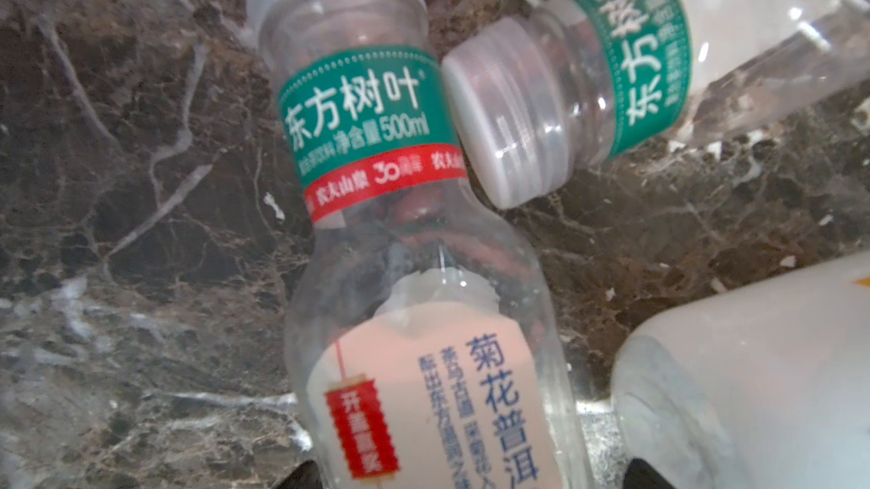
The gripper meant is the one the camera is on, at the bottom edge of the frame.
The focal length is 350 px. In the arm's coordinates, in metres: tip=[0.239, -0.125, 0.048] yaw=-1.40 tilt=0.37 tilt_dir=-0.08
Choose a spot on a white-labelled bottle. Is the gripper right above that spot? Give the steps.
White-labelled bottle: at (791, 419)
Going straight down, the gripper lands at: (465, 481)
Error right in the image ≈ 0.066 m
Error up in the image ≈ 0.025 m
Image right, in the arm's axes = (cos(yaw), sin(yaw)) = (cos(-1.40), sin(-1.40)) = (0.170, -0.985)
Image up, in the arm's axes = (-sin(yaw), cos(yaw)) = (0.985, 0.170)
Move = error right * image right + error up * image up = 0.066 * (0.170, -0.985) + 0.025 * (0.985, 0.170) = (0.036, -0.061) m
Target = tip + move = (0.239, -0.125) + (0.036, -0.061) = (0.275, -0.186) m
Length of the move = sqrt(0.036^2 + (-0.061)^2) = 0.071 m
Lined up (within 0.02 m)? 0.071 >= 0.02, so no
